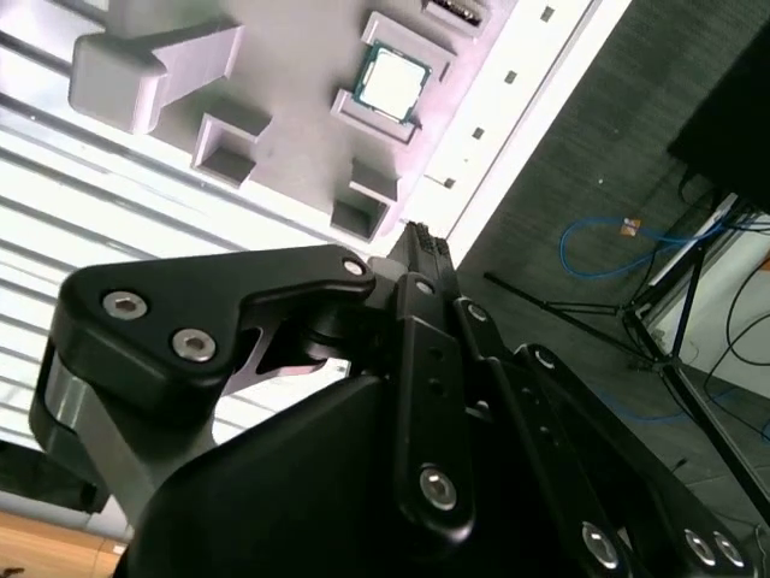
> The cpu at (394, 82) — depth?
Roughly 0.289 metres.
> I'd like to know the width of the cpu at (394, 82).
Roughly 0.036 metres.
